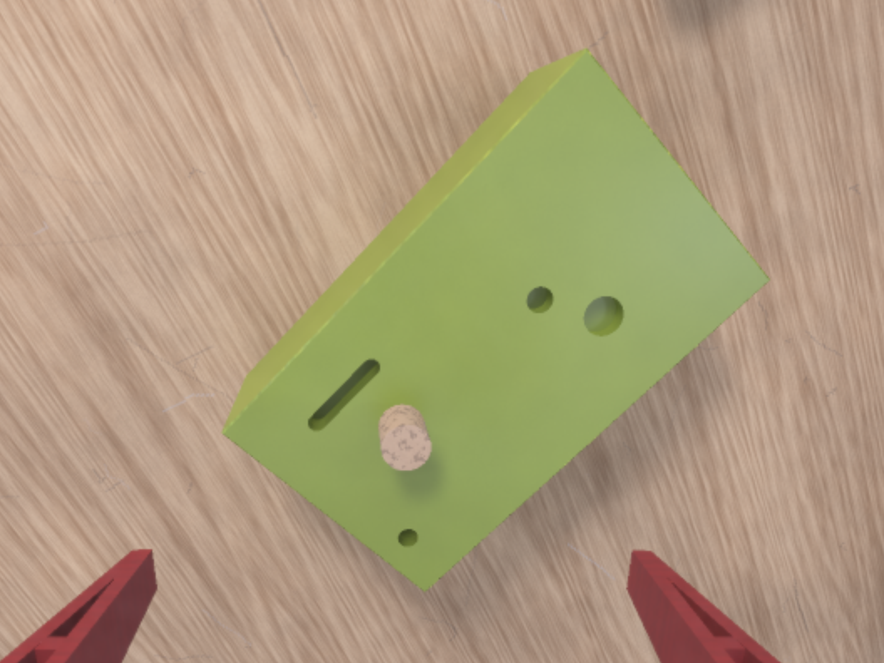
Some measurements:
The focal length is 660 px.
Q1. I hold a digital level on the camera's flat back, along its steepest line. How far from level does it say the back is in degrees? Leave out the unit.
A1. 17

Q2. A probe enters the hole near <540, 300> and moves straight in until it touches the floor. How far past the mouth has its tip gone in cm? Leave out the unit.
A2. 0.5

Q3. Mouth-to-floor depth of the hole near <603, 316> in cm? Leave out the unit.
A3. 0.5

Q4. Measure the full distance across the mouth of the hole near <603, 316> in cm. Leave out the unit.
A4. 1.0

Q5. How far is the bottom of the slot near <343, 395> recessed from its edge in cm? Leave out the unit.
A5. 0.8

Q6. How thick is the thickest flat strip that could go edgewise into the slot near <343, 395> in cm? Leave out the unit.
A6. 0.4

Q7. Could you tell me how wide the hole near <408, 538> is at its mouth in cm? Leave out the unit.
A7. 0.5

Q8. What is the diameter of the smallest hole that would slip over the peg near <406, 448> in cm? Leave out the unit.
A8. 1.2

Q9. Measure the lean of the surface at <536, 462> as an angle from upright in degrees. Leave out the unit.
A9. 90

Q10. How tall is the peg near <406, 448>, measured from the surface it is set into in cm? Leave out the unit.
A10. 1.3

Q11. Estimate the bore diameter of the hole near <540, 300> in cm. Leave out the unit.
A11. 0.6

